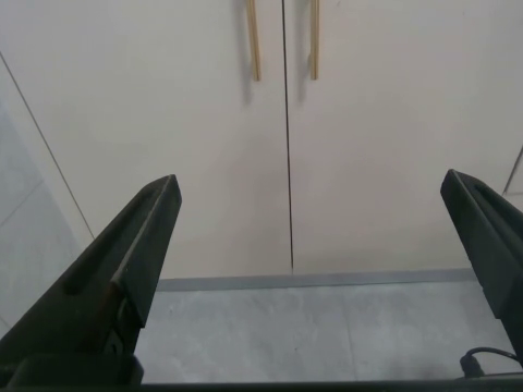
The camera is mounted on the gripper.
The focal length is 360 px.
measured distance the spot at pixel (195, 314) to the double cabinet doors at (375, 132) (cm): 60
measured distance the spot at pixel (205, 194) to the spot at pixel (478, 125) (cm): 49
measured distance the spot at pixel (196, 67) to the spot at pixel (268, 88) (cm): 11
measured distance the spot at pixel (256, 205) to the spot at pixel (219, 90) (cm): 23
